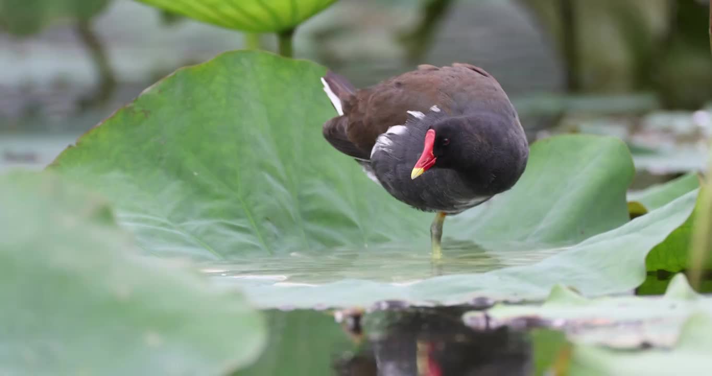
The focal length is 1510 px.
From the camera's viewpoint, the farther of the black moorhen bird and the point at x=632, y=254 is the black moorhen bird.
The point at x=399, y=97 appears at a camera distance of 1.6 m.
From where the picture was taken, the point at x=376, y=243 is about 1.5 m away.
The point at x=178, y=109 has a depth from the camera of 1.4 m.
